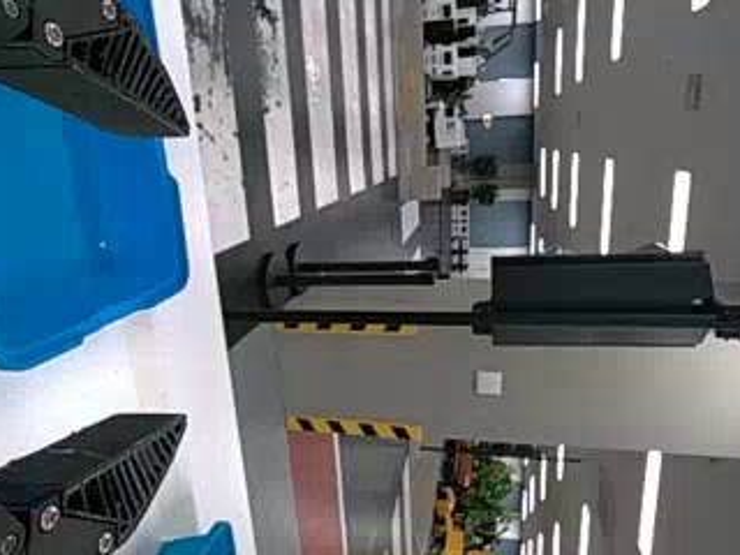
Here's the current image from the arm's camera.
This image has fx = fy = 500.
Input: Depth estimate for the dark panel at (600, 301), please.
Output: Around 170 centimetres
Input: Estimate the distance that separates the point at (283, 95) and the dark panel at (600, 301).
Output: Around 208 centimetres
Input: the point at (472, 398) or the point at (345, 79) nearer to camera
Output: The point at (472, 398)
